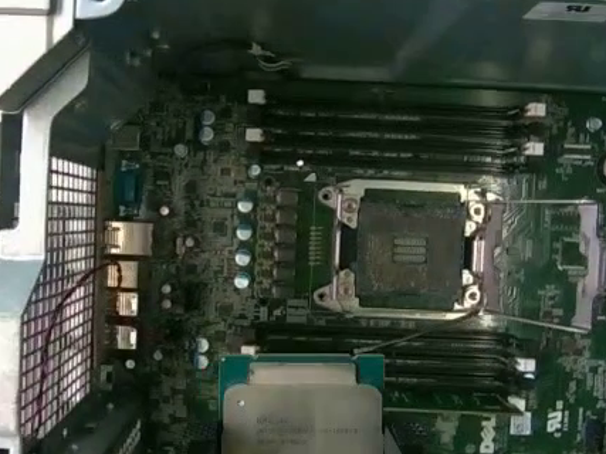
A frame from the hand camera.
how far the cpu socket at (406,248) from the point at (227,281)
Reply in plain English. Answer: That's roughly 0.101 m.
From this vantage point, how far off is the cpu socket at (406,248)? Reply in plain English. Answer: Estimated at 0.316 m.
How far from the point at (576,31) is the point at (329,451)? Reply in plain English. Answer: That's roughly 0.188 m.
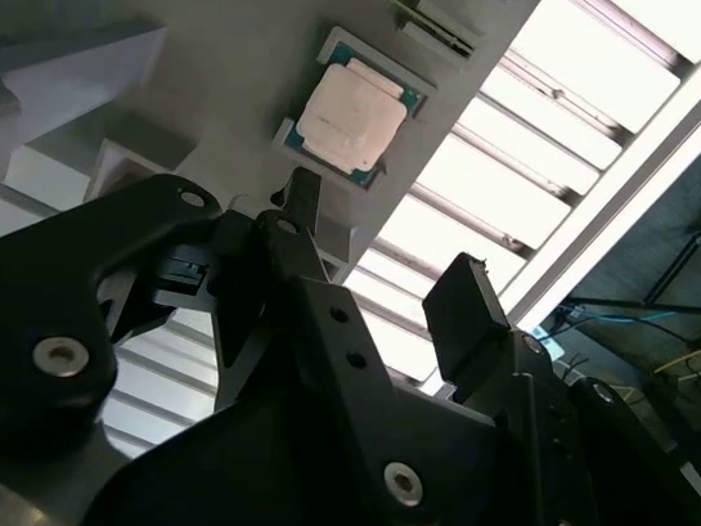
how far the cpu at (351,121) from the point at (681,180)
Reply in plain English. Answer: That's roughly 1.168 m.
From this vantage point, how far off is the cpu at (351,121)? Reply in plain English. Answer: Estimated at 0.242 m.
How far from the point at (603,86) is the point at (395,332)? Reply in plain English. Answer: That's roughly 0.182 m.
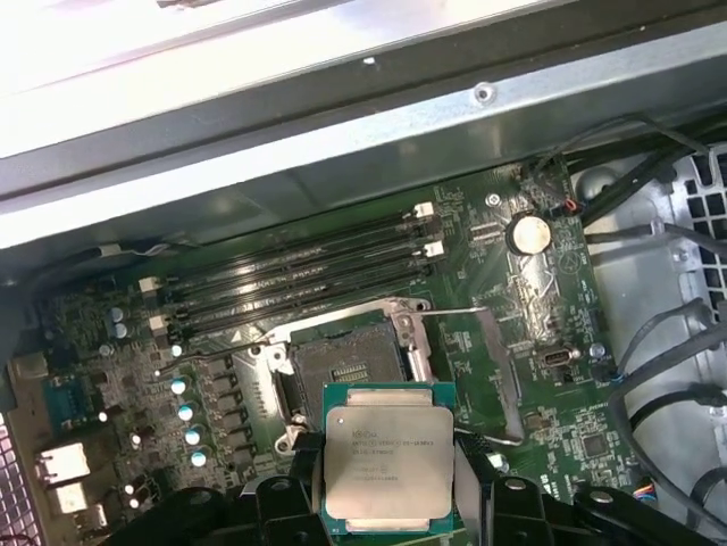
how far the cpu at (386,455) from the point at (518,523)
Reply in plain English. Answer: That's roughly 0.058 m.
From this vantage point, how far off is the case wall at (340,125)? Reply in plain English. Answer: Estimated at 0.098 m.
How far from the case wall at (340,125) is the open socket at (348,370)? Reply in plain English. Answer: That's roughly 0.172 m.
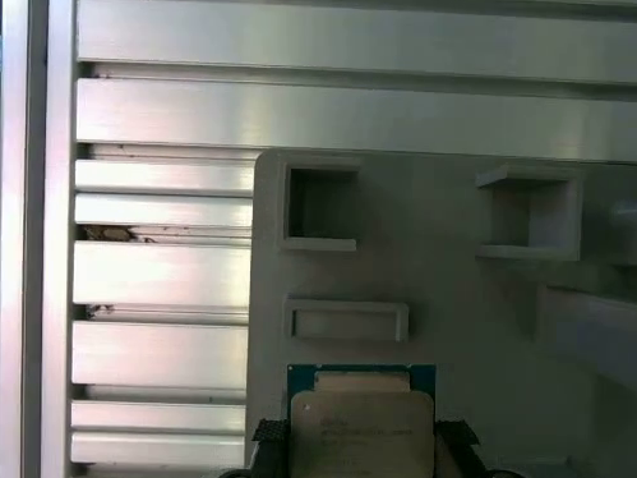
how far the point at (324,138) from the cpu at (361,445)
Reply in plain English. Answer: That's roughly 0.152 m.
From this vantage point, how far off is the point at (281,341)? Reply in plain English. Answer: Estimated at 0.242 m.
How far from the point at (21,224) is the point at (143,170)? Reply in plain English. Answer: That's roughly 0.065 m.
